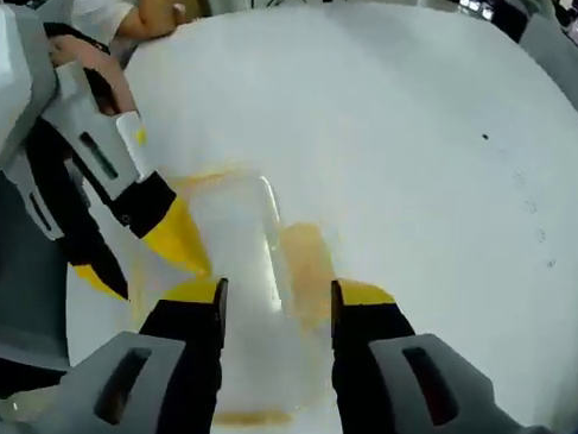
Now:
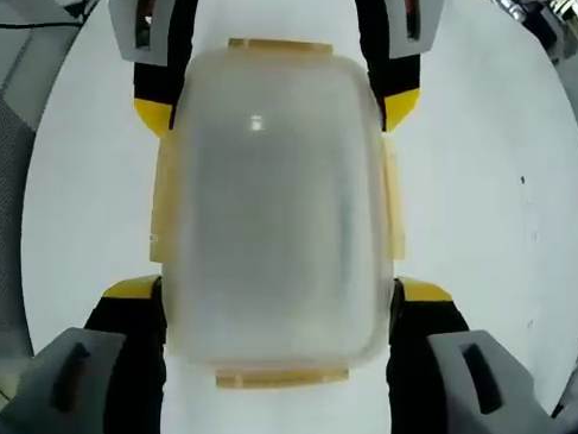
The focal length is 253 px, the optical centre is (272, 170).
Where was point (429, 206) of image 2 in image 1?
[383, 175]
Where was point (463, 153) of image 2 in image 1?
[410, 133]
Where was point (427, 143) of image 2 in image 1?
[372, 133]
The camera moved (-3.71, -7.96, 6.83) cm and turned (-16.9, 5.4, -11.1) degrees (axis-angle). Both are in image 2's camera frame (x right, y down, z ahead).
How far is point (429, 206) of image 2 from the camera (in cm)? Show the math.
In image 1: (383, 175)
Lens distortion: too large to triangulate
Estimated depth ≈ 18.7 cm
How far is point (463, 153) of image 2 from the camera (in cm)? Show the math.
In image 1: (410, 133)
Lens distortion: too large to triangulate
Estimated depth ≈ 20.5 cm
